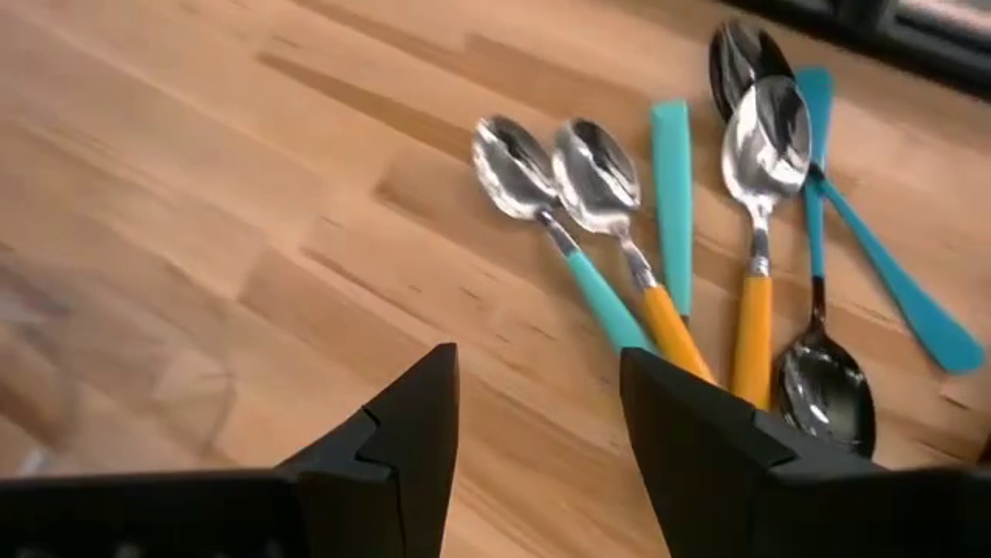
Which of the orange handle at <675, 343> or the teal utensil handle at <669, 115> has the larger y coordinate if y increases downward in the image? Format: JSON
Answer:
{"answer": "the orange handle"}
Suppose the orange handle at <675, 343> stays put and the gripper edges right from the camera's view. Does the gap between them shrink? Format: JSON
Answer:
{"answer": "yes"}
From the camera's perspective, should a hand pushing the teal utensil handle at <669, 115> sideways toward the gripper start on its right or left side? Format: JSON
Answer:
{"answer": "right"}
